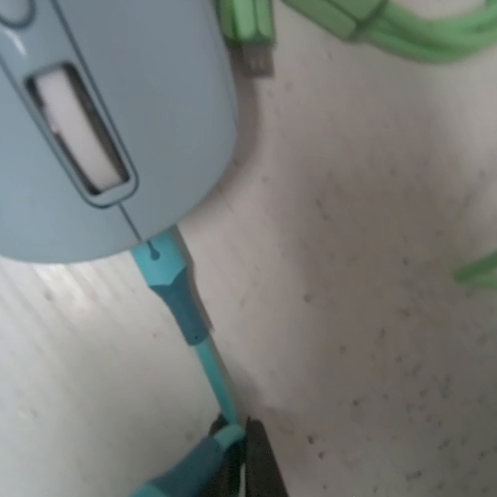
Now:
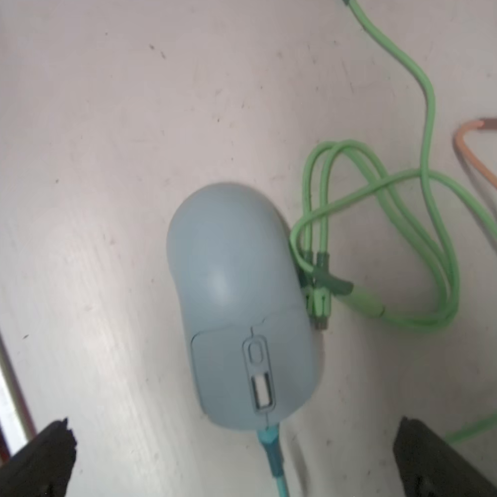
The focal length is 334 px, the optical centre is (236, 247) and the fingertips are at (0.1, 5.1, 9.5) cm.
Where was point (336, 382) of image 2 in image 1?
[310, 186]
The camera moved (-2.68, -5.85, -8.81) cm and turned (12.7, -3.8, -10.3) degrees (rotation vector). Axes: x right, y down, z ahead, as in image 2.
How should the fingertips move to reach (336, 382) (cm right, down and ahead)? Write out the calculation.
Match in image 1: (310, 186)
Lens distortion: small, but non-square pixels can throw off triangulation
Depth by eye ≈ 17.8 cm
Right of the camera ≈ 5.3 cm
Down from the camera ≈ 6.7 cm
From the fingertips = (right, down, depth) − fingertips = (5.3, 6.7, 17.8) − (0.1, 5.1, 9.5) = (5.2, 1.6, 8.3) cm
If I closed now, would that point be between the fingertips? no
